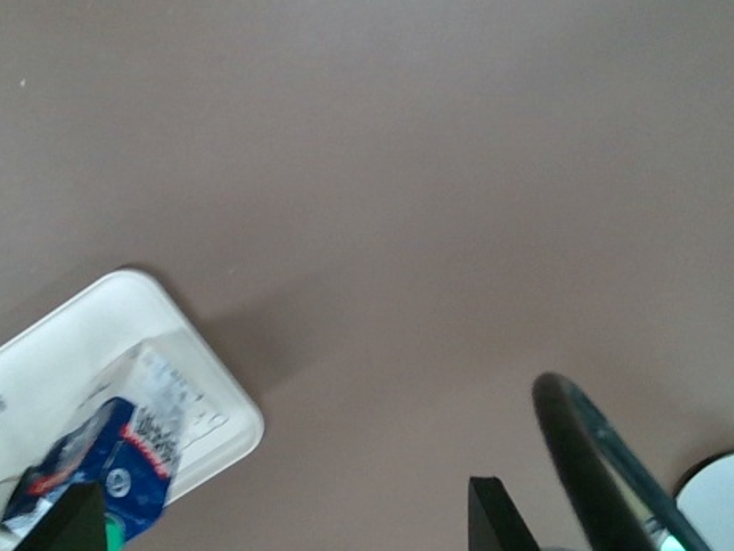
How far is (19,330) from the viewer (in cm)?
53.5

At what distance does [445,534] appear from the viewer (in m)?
0.675

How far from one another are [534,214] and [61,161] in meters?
0.418

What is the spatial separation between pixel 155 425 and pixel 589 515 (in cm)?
41.1

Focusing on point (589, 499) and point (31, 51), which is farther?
point (31, 51)

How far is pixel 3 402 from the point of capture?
546mm

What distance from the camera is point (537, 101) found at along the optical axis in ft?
1.778

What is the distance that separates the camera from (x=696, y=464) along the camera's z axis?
69.2 centimetres

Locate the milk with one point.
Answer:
(109, 476)

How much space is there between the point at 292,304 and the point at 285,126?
0.161m

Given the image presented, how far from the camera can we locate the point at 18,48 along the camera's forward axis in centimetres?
46.7

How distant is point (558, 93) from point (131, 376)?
1.415ft

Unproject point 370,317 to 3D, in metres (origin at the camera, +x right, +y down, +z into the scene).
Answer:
(0.002, 0.039, 0.583)

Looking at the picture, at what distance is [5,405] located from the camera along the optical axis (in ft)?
1.796

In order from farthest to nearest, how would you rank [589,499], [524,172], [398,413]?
1. [398,413]
2. [524,172]
3. [589,499]

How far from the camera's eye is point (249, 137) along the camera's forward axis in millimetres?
515

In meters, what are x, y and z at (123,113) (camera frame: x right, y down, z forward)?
(-0.202, -0.134, 0.494)

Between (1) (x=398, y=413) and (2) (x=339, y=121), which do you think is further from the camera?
(1) (x=398, y=413)
